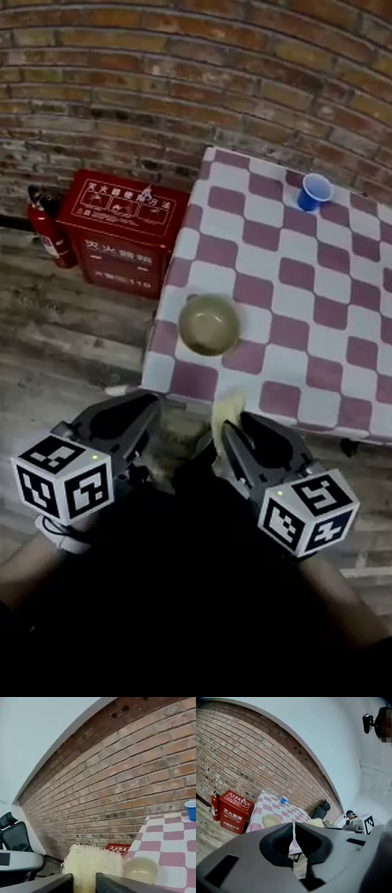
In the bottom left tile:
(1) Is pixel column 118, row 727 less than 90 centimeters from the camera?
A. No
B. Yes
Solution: B.
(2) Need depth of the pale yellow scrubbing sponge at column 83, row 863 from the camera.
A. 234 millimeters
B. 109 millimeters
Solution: B.
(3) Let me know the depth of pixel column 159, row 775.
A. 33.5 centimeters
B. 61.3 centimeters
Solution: B.
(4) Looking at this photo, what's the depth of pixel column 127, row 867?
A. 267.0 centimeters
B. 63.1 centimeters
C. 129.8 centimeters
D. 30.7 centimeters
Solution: D.
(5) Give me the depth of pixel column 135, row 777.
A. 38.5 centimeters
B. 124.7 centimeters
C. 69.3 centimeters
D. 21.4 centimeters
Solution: C.
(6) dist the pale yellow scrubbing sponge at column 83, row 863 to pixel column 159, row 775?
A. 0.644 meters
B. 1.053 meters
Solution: A.
